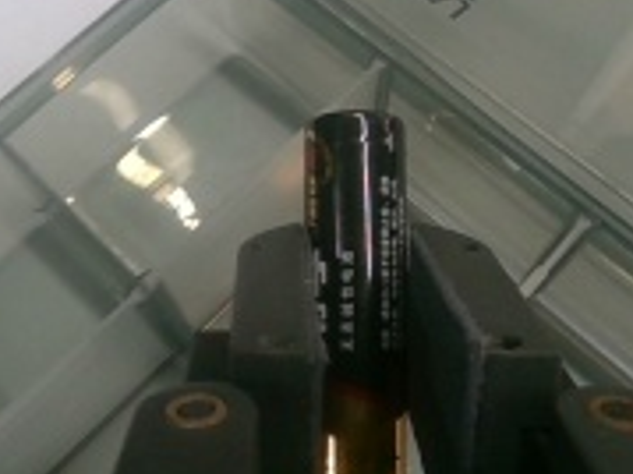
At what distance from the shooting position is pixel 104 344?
135 millimetres

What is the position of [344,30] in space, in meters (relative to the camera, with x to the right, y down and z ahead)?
(0.006, -0.043, 0.163)

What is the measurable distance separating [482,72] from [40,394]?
0.13 meters

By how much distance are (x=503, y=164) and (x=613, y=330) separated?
48 millimetres

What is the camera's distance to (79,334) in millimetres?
172

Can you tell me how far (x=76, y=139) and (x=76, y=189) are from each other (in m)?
0.01

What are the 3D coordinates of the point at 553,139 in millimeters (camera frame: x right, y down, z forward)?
(57, -23, 189)

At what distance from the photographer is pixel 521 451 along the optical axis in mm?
74

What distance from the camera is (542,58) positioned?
198 mm

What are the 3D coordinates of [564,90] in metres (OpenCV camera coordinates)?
(0.061, -0.036, 0.194)

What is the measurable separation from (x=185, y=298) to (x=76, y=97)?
0.170 ft

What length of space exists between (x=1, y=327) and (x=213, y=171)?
0.06 metres

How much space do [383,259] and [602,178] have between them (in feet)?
0.36

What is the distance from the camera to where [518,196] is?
0.18 meters

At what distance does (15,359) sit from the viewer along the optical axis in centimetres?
17.0

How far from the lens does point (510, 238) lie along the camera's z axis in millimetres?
179

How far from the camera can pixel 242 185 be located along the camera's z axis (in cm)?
18.5

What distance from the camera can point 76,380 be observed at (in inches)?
5.36
